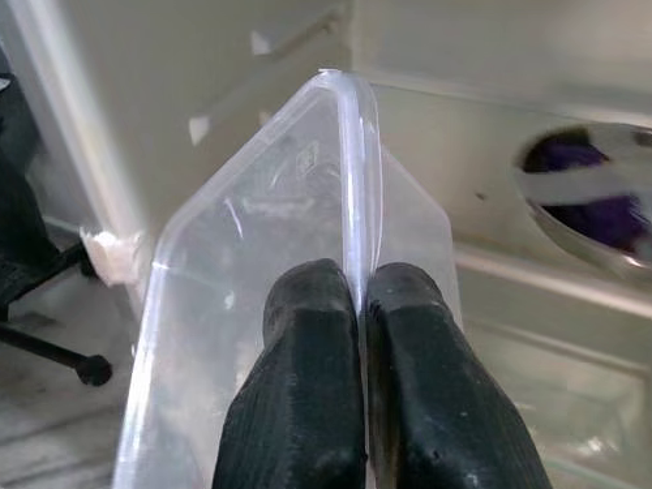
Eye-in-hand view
(1) Check which of pixel (394,316) and pixel (108,223) is farther from the camera.
Solution: pixel (108,223)
(2) Check which of pixel (43,445) and pixel (633,451) is farther from the camera.
Solution: pixel (43,445)
(3) Check which of pixel (61,99) and pixel (582,427) is farther from the camera.
Solution: pixel (582,427)
(4) Pixel (185,102) — depth? In meters, please. Number only.
Solution: 0.32
